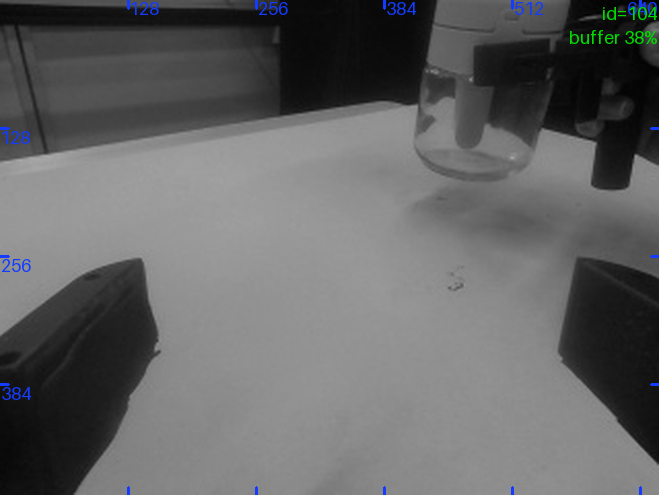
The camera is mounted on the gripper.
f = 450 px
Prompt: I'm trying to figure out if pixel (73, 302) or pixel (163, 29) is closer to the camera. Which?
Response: Pixel (73, 302).

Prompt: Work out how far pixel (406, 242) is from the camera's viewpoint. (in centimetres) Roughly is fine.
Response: 31cm.

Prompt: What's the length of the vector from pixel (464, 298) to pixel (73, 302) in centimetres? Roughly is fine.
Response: 23cm.

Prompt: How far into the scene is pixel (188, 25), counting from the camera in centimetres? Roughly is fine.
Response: 146cm.

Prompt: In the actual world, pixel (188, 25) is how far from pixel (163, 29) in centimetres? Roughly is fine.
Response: 8cm.

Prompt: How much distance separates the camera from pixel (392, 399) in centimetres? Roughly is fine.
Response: 19cm.

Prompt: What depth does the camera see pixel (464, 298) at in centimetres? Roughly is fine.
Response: 26cm.

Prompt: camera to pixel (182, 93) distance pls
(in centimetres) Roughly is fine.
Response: 160cm.

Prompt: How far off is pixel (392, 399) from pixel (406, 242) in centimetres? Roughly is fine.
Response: 14cm.

